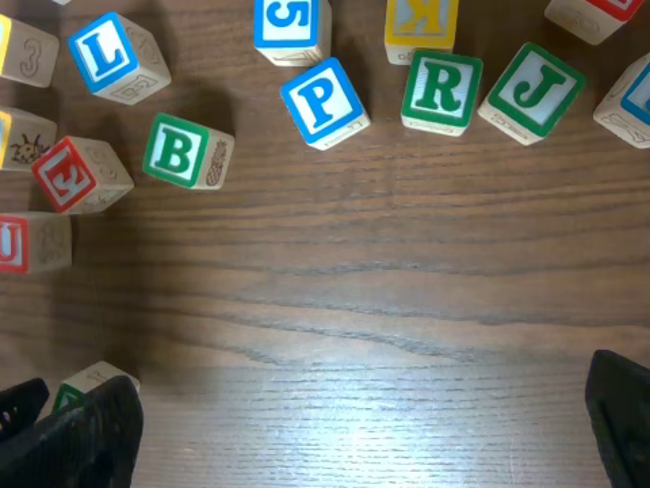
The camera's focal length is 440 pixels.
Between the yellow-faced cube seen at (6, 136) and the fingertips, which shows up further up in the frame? The yellow-faced cube seen at (6, 136) is further up in the frame.
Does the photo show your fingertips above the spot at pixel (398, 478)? Yes.
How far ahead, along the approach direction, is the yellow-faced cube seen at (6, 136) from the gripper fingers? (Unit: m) 0.154 m in the pointing direction.
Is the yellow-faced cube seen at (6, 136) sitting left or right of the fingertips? From what I can see, left.
